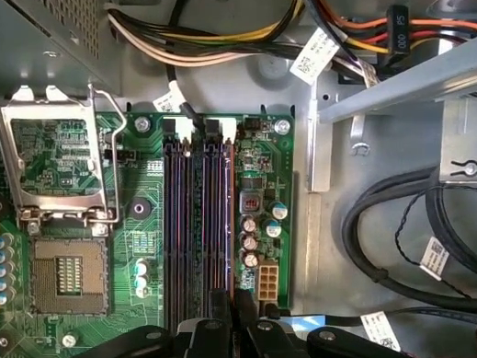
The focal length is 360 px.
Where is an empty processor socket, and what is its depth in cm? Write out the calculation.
Position in the image: (69, 274)
Edges: (30, 277), (107, 277)
Span in pixels = 107 − 30 = 77 px
Real span ≈ 4.1 cm
Distance from the camera = focal length × real span / span in pixels = 360 × 4.1 / 77 = 19.2 cm
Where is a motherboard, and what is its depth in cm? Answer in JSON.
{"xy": [21, 338], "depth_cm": 19.7}
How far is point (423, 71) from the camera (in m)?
0.098
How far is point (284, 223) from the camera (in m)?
0.192
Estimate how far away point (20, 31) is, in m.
0.099
